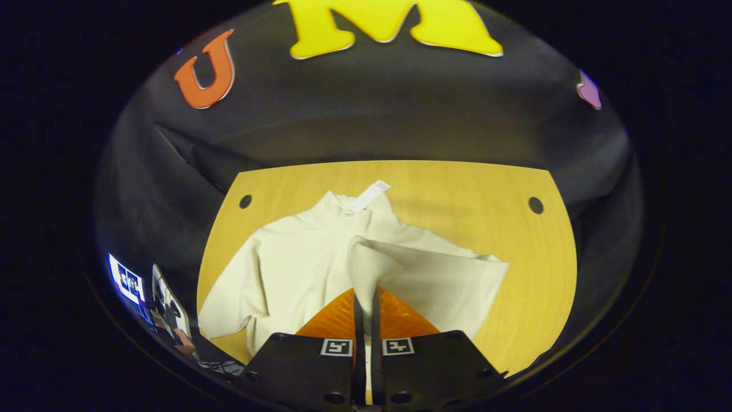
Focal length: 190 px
far object point (293,300) vs point (397,336) - point (293,300)
point (334,117) distance from viewpoint - 35.3 centimetres
point (235,300) depth estimate - 33.6 centimetres
depth to point (319,198) - 46.2 centimetres
est. distance point (334,117) to point (319,198) - 23.2 centimetres
depth of point (412,119) - 33.5 centimetres
point (322,293) z-depth - 31.8 centimetres
